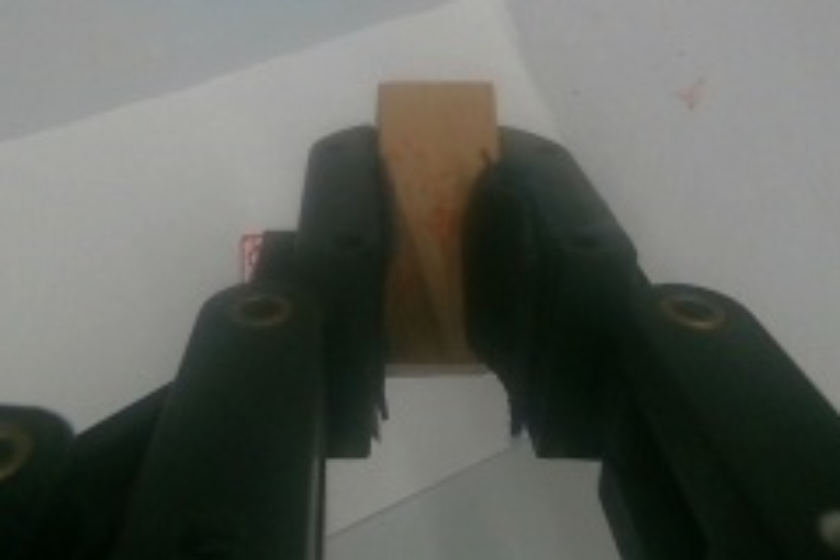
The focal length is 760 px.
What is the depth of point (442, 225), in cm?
10.1
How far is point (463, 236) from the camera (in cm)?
9.9
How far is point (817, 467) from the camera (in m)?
0.054
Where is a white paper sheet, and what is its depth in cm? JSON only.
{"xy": [99, 225], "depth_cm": 16.6}
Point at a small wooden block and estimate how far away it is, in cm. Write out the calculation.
Position in the image: (439, 148)
Endpoints: (437, 82), (437, 369)
Size in pixels = 369 - 82 = 287 px
Real size: about 4.0 cm
Depth = focal length * real size / size in pixels = 760 * 4.0 / 287 = 10.6 cm
